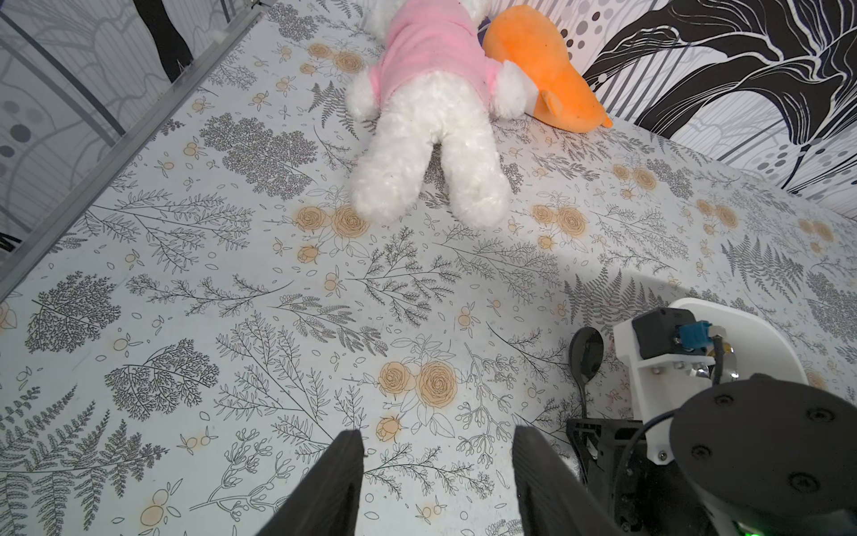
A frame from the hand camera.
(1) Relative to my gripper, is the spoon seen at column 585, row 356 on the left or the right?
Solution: Right
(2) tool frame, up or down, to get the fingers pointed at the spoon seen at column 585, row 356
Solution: Down
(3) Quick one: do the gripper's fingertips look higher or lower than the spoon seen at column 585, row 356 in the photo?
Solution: Lower
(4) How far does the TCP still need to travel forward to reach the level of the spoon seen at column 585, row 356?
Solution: 17.3 centimetres
